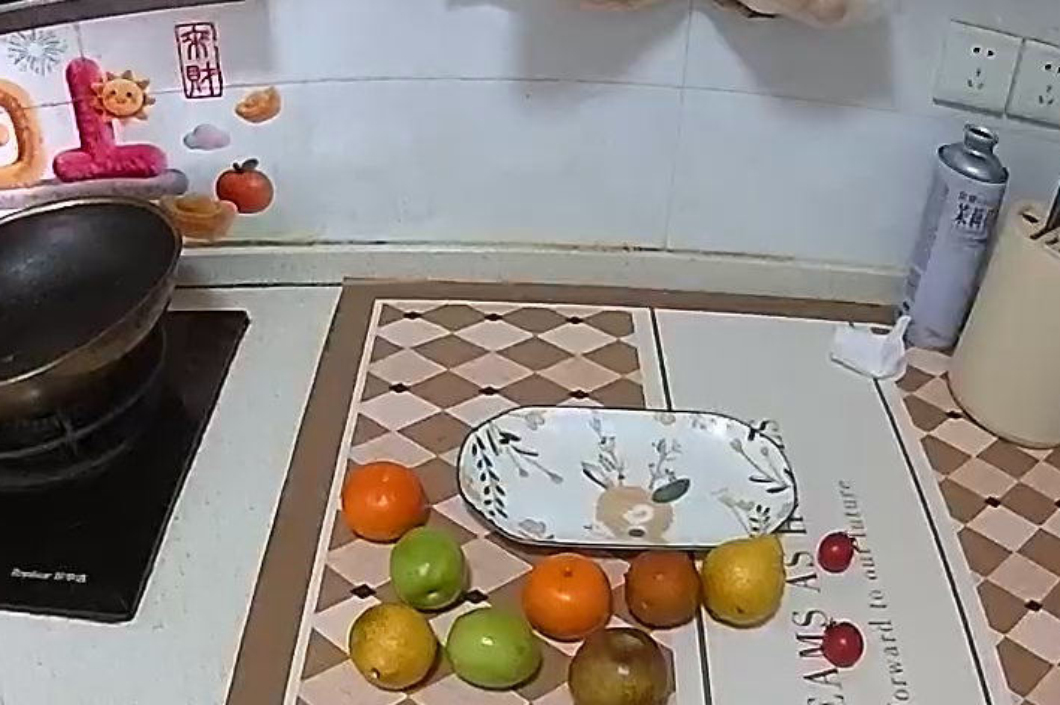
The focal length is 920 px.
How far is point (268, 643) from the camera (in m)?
0.65
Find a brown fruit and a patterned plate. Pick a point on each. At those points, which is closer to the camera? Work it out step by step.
Brown fruit: at (624, 678), depth: about 56.7 cm
Patterned plate: at (549, 477), depth: about 75.1 cm
Comparison: 56.7 < 75.1
Closer to the camera: brown fruit
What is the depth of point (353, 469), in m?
0.78
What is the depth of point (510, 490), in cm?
74.0
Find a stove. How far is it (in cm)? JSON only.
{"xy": [42, 517], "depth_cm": 74.3}
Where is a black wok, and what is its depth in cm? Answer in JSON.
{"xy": [35, 300], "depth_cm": 84.5}
